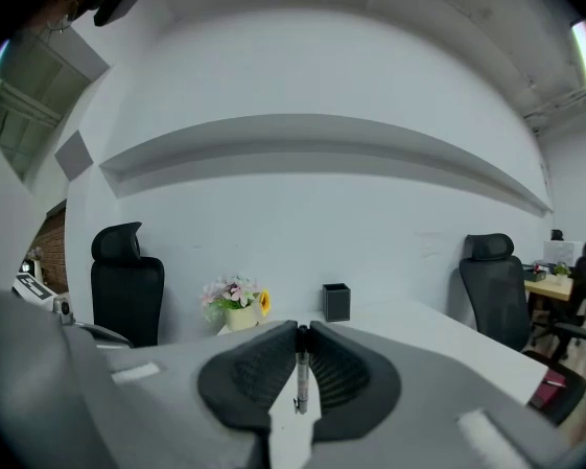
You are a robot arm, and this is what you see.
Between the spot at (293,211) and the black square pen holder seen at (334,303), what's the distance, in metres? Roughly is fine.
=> roughly 0.37 metres
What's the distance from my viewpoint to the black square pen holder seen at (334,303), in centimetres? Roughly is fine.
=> About 50 centimetres.
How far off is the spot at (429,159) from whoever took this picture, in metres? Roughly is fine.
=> Approximately 0.63 metres.
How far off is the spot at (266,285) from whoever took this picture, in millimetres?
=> 605 millimetres.
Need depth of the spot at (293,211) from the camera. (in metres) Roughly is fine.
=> About 0.62 metres.
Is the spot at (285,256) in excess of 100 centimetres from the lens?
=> no
